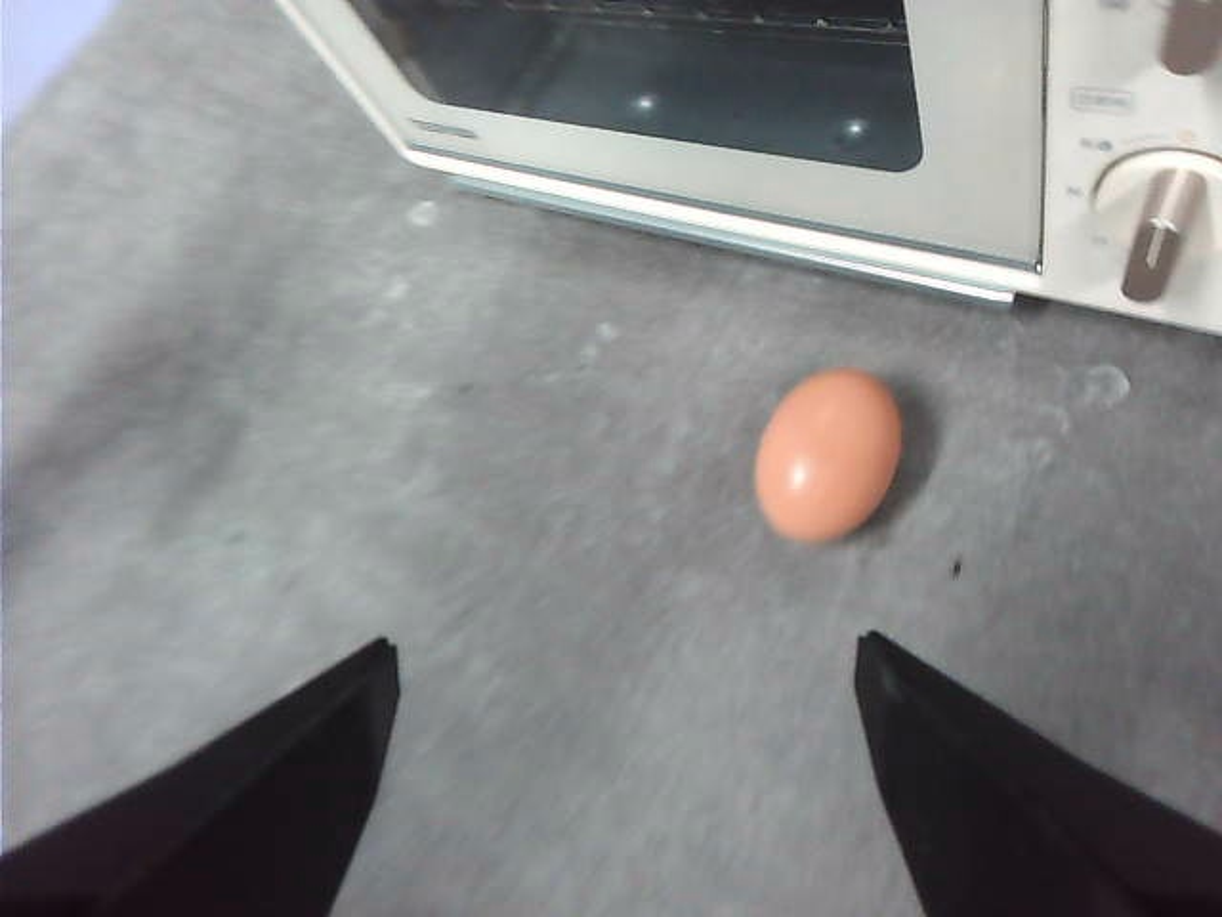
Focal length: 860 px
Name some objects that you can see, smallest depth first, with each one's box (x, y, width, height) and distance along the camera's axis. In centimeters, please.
white toaster oven: [279, 0, 943, 332]; 23.1 cm
brown egg: [754, 369, 147, 172]; 26.5 cm

